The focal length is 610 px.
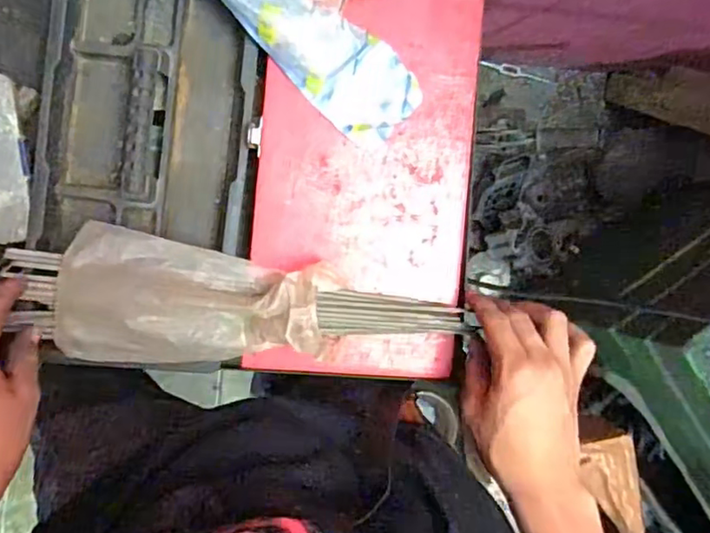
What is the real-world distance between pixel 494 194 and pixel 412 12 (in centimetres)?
80.8

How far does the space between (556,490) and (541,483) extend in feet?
0.041

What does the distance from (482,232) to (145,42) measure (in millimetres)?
898

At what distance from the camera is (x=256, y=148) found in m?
0.490

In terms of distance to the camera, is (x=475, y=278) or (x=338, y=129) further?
(x=475, y=278)

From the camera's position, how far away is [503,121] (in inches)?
50.88

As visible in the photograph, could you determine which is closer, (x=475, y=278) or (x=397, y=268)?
(x=397, y=268)

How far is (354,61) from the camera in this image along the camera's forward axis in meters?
0.488

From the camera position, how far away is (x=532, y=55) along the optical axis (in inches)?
50.97

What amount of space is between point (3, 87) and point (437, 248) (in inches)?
14.28

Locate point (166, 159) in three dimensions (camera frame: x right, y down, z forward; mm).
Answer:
(-155, -89, 496)

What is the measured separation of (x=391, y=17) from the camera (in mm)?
480

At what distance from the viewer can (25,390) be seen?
16.77 inches

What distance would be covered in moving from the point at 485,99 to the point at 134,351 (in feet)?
3.384

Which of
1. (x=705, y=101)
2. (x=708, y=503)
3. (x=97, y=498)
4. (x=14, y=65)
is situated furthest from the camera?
(x=705, y=101)

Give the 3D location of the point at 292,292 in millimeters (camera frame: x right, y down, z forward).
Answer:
(-46, 18, 457)

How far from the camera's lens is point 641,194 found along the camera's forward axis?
4.189 feet

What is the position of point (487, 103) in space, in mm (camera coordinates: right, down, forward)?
(286, -353, 1299)

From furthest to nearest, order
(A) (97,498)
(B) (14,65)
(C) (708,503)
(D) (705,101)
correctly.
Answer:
1. (D) (705,101)
2. (C) (708,503)
3. (B) (14,65)
4. (A) (97,498)

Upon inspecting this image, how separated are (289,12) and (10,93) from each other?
0.727 feet

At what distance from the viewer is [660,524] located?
1322 millimetres

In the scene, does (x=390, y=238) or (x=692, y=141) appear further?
(x=692, y=141)

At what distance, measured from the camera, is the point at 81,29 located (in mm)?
488
